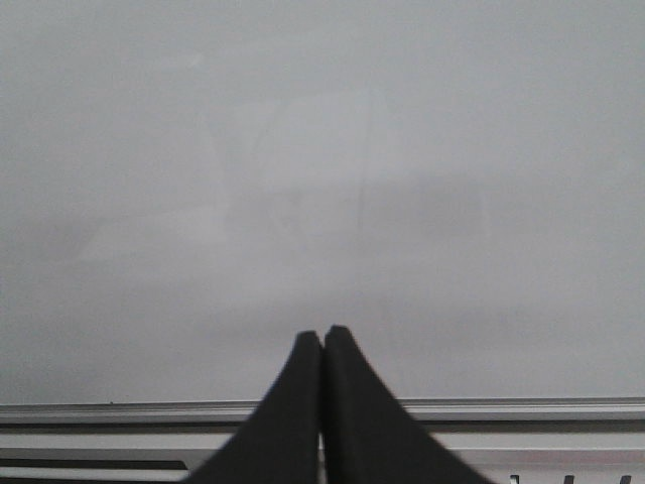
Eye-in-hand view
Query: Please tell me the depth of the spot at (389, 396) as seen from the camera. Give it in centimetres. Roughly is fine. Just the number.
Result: 8
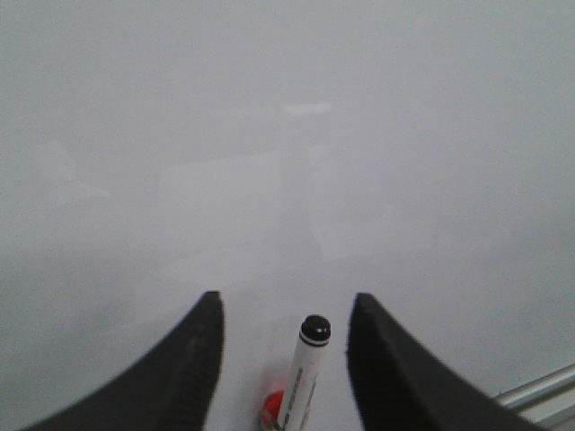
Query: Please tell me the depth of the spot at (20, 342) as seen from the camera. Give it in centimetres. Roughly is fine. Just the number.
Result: 18
